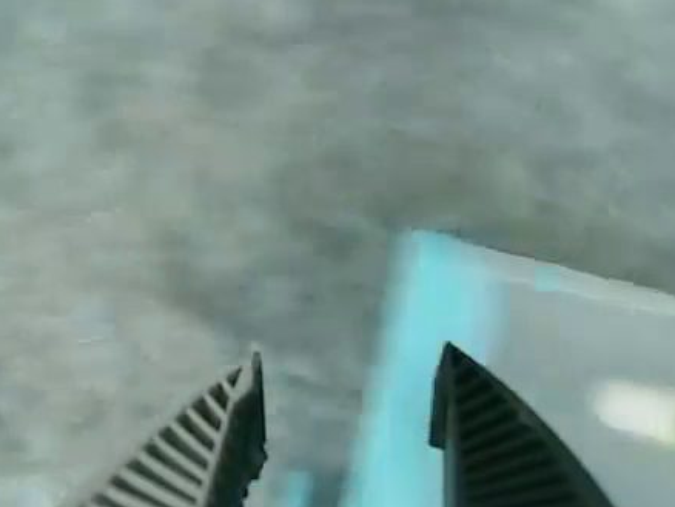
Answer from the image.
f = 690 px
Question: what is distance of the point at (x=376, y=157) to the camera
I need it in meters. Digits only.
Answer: 0.161

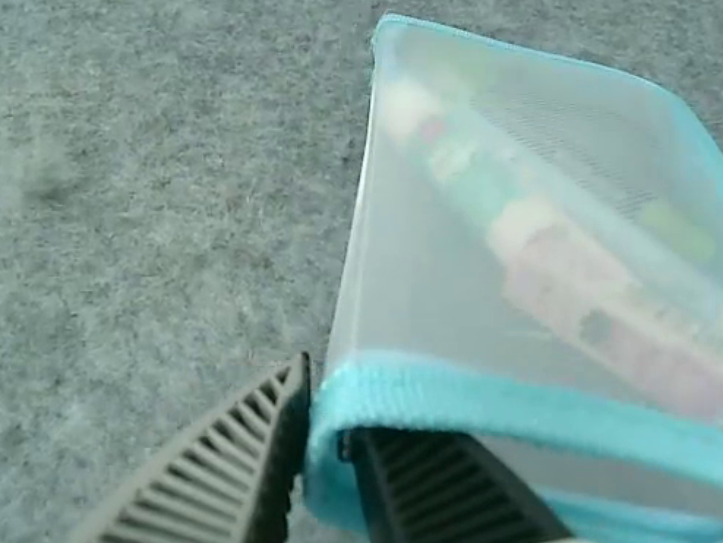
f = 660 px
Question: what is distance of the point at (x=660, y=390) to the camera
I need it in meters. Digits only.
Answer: 0.184

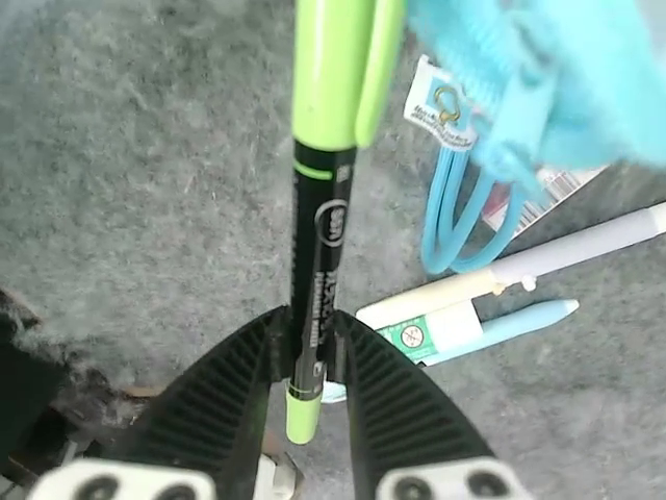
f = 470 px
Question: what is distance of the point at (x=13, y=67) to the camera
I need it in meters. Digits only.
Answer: 0.171

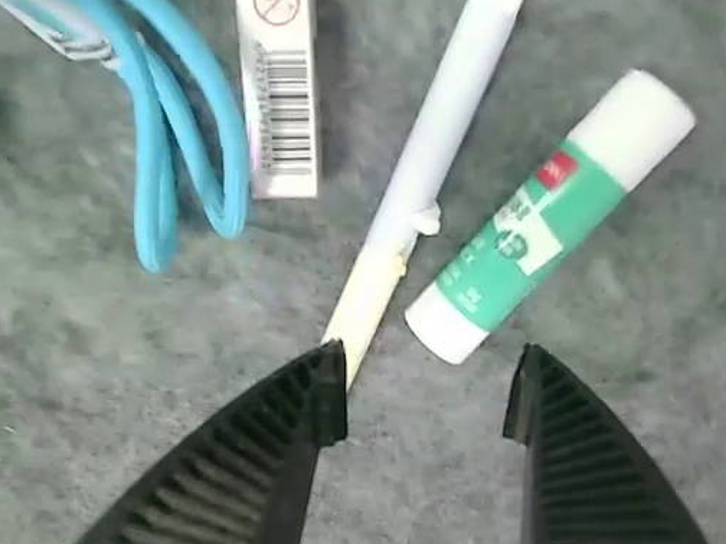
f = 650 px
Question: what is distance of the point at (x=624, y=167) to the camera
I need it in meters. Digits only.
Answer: 0.143

